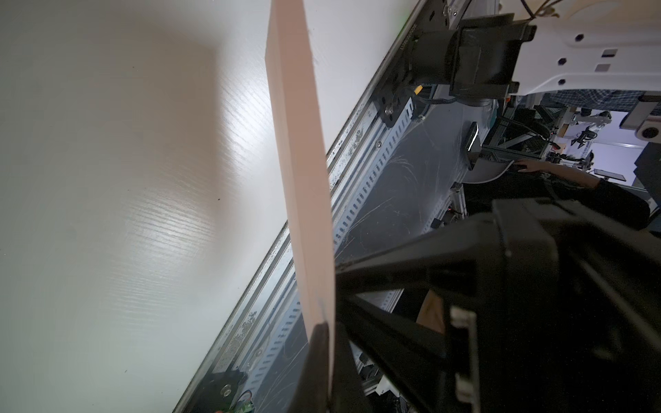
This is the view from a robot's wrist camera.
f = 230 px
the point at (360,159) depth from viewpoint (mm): 356
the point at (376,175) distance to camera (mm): 401
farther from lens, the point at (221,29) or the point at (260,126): point at (260,126)
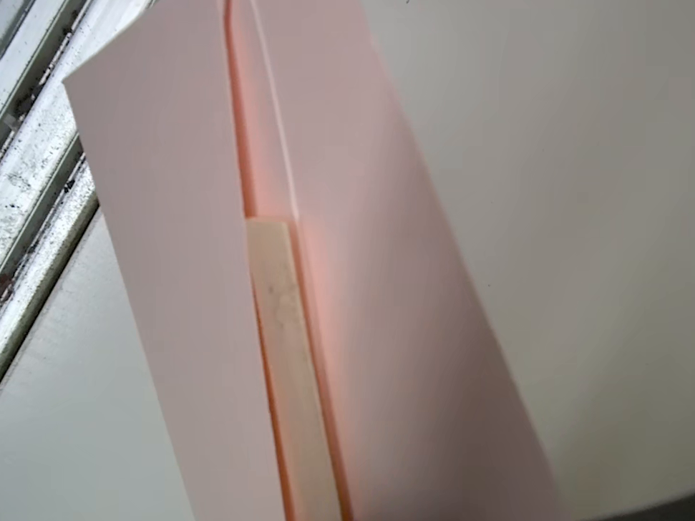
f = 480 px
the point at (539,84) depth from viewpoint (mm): 282
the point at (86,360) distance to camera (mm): 225
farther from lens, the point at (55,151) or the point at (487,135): point at (487,135)
